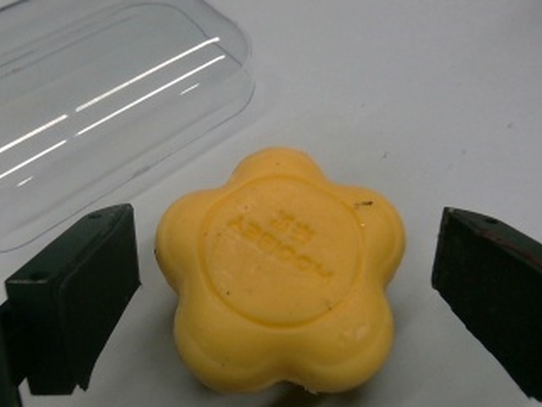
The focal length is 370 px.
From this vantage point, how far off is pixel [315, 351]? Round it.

Its depth is about 10 centimetres.

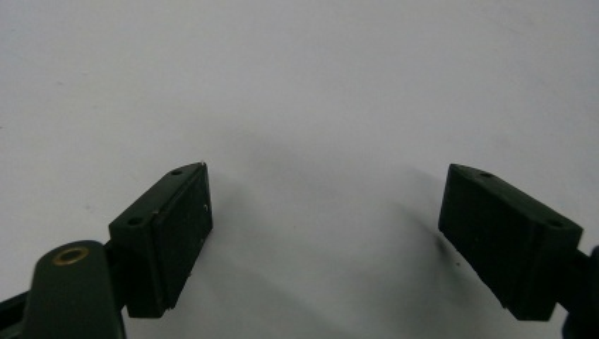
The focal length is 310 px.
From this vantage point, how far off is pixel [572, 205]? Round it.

Its depth is about 12 centimetres.

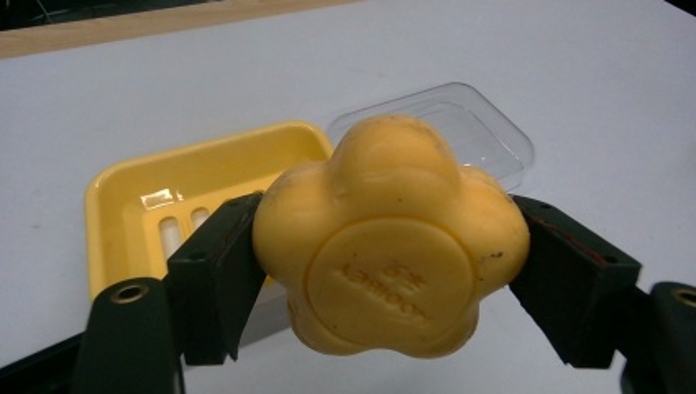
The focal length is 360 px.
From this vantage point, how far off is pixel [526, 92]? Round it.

Its depth is about 44 centimetres.

